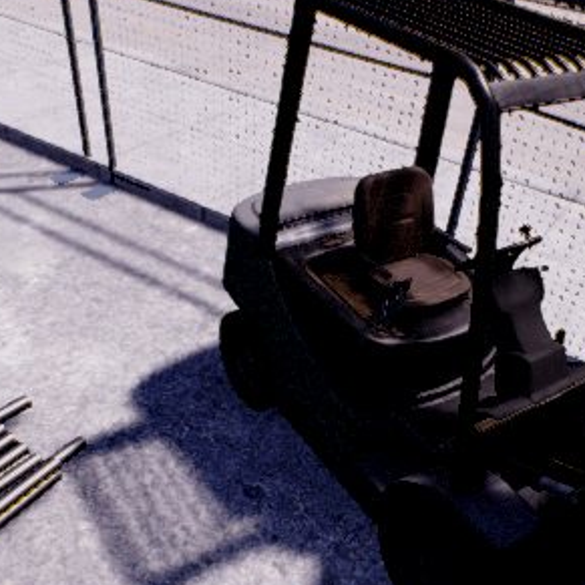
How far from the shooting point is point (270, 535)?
10.1ft

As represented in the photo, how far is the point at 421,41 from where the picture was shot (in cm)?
218

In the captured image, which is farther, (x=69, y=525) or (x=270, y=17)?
(x=270, y=17)

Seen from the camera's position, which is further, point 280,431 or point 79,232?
point 79,232

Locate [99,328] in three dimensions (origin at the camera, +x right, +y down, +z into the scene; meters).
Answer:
(-1.29, 0.27, 4.40)

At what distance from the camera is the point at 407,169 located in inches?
121

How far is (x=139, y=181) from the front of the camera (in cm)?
601

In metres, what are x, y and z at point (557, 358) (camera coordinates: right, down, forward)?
(1.07, 0.28, 2.53)

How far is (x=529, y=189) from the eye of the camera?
651 cm

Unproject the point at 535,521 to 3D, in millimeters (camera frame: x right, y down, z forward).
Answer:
(932, 880, 2312)

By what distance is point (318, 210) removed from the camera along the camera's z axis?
344 cm

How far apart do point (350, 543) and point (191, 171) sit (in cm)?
410

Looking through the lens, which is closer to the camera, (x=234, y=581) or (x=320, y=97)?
(x=234, y=581)

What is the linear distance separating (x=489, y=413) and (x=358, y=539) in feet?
3.72

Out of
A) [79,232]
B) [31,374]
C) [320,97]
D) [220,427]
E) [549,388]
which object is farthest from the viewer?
[320,97]

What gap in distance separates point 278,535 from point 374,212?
5.38 feet

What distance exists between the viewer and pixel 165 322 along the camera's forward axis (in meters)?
4.51

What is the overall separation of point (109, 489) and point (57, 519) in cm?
29

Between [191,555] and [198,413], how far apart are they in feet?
3.23

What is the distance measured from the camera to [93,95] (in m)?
7.67

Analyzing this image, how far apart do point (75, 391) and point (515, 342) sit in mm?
2606

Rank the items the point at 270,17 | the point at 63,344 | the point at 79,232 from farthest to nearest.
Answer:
the point at 270,17 → the point at 79,232 → the point at 63,344

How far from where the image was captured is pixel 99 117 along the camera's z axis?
7143 mm
